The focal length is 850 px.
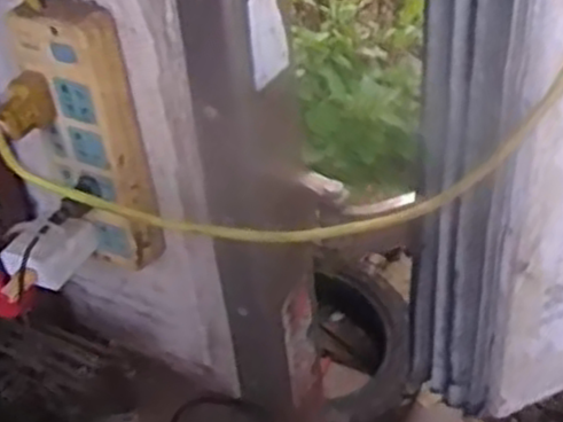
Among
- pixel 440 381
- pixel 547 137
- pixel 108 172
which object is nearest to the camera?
pixel 547 137

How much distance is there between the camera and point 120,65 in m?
0.635

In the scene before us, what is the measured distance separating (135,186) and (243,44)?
6.21 inches

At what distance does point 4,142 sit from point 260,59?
20.3cm

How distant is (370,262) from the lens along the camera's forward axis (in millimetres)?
1415

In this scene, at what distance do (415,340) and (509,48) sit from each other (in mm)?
333

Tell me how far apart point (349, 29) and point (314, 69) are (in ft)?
0.313

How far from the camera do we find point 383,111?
0.995 metres

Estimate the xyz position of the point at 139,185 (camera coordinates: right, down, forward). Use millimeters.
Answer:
(-113, -21, 693)

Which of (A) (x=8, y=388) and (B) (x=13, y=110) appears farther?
(A) (x=8, y=388)

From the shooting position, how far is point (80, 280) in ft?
2.828

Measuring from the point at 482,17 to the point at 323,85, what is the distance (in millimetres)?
496

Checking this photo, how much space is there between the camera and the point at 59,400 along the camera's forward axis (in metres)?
0.840

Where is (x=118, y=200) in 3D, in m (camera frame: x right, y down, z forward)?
(-0.129, -0.009, 0.689)

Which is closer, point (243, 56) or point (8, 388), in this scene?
point (243, 56)

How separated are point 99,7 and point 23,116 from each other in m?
0.098

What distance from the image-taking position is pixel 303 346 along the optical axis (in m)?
0.829

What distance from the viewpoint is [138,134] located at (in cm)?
67.3

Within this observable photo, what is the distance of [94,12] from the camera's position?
24.41 inches

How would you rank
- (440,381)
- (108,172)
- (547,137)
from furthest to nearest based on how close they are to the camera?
(440,381), (108,172), (547,137)

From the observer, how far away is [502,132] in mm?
596

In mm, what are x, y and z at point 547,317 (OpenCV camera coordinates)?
(230, 91, 718)
